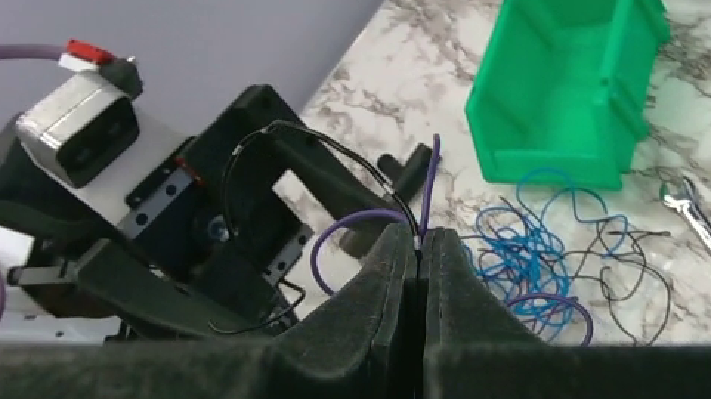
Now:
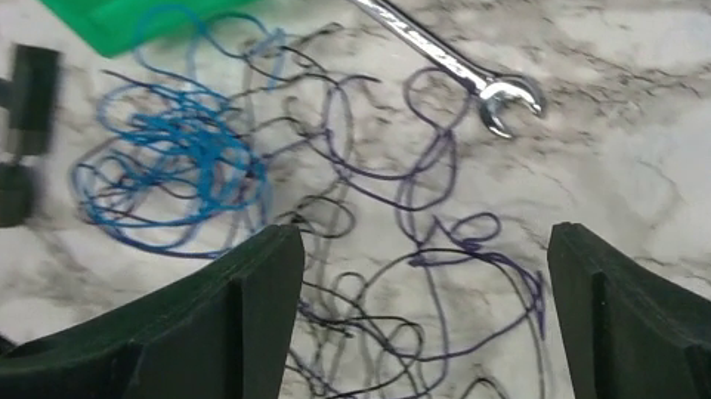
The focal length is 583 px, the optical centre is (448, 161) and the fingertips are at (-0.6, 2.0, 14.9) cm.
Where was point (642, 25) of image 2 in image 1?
out of view
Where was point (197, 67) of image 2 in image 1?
[546, 213]
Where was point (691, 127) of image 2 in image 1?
out of view
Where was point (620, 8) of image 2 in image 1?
out of view
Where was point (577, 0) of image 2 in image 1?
out of view
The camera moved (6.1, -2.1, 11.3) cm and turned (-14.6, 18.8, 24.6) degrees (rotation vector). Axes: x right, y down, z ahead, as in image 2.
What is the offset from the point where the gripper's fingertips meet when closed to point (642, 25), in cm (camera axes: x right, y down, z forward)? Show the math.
Same point in image 1: out of view, so can't triangulate
Depth ≈ 24.5 cm
Right of the camera = (x − centre x) × depth / focal length = (642 − 448) × 24.5 / 583 = 8.2 cm
Down from the camera = (y − centre y) × depth / focal length = (25 − 161) × 24.5 / 583 = -5.7 cm
Offset = (right, down, depth) − fingertips = (8.2, -5.7, 24.5) − (-0.6, 2.0, 14.9) = (8.8, -7.7, 9.6) cm
Between the fingers? no
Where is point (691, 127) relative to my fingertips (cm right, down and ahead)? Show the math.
Same point in image 1: out of view, so can't triangulate
Depth ≈ 23.7 cm
Right of the camera = (x − centre x) × depth / focal length = (691 − 448) × 23.7 / 583 = 9.9 cm
Down from the camera = (y − centre y) × depth / focal length = (127 − 161) × 23.7 / 583 = -1.4 cm
Offset = (right, down, depth) − fingertips = (9.9, -1.4, 23.7) − (-0.6, 2.0, 14.9) = (10.5, -3.4, 8.8) cm
Between the fingers? no
